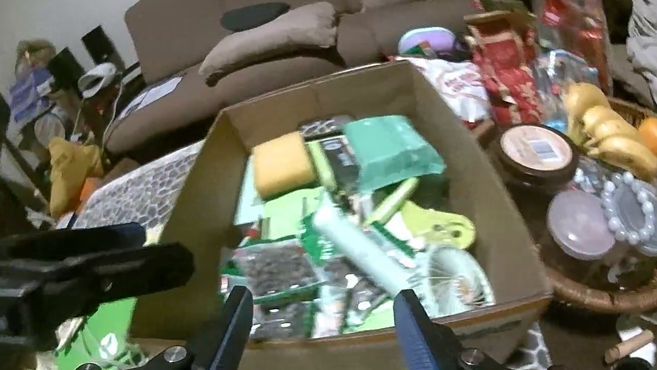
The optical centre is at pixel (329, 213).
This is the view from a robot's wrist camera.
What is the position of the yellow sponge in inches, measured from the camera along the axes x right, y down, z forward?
-1.9, -2.0, 15.2
